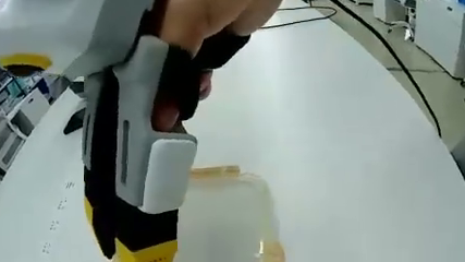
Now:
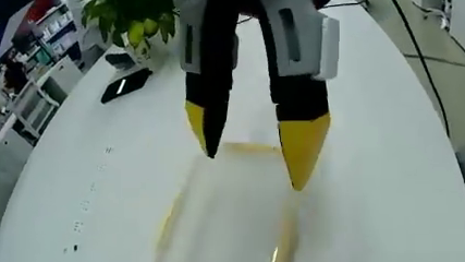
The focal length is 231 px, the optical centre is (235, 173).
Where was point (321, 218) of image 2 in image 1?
[315, 246]
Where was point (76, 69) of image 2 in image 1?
[46, 102]
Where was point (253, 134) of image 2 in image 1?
[224, 158]
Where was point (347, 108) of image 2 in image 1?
[327, 119]
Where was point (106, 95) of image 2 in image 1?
[68, 126]
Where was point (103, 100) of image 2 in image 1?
[66, 132]
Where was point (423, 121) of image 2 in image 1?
[409, 124]
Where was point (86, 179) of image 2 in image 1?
[48, 217]
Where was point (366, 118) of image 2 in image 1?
[349, 128]
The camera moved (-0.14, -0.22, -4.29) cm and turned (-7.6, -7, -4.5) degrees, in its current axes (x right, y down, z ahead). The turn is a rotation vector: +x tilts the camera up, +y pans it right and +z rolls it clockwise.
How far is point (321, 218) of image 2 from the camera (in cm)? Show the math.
Same point in image 1: (315, 246)
Lens distortion: too large to triangulate
Depth by eye: about 23.5 cm
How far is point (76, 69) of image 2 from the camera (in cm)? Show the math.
Same point in image 1: (46, 102)
Lens distortion: too large to triangulate
Depth by eye: about 241.4 cm
